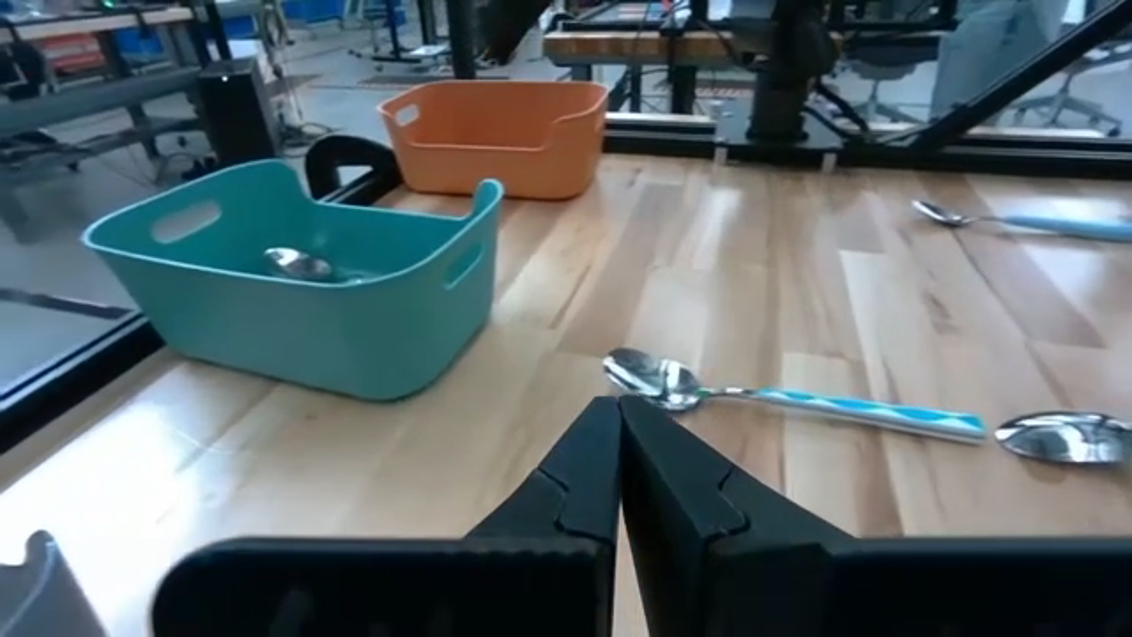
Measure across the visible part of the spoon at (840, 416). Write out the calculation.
True size: about 17.6 cm
Edges: (605, 371), (977, 443)
Size in pixels = sqrt((977 - 605)^2 + (443 - 371)^2) = 379 px
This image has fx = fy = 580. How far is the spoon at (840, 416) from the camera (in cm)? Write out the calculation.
Distance = focal length * true size / size in pixels = 580 * 17.6 / 379 = 26.9 cm
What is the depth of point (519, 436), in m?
0.277
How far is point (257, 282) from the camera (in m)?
0.253
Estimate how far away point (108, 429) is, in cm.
28.8
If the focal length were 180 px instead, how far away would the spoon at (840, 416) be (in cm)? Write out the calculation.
Distance = focal length * true size / size in pixels = 180 * 17.6 / 379 = 8.4 cm
